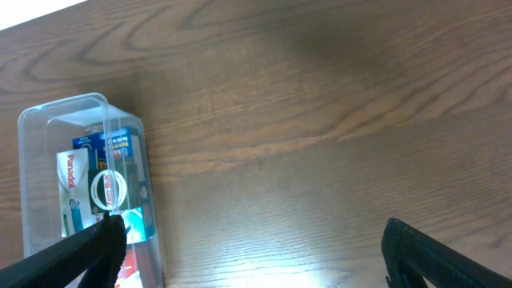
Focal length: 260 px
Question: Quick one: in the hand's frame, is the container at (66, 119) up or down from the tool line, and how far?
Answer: Shift 57 mm down.

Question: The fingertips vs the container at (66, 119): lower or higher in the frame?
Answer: In the frame, the fingertips appear lower than the container at (66, 119).

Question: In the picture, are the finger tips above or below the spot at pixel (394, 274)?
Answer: In the picture, the finger tips are above the spot at pixel (394, 274).

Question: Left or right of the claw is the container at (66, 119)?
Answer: Going by the photo, left.

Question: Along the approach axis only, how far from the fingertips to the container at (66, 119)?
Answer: 290 mm ahead.

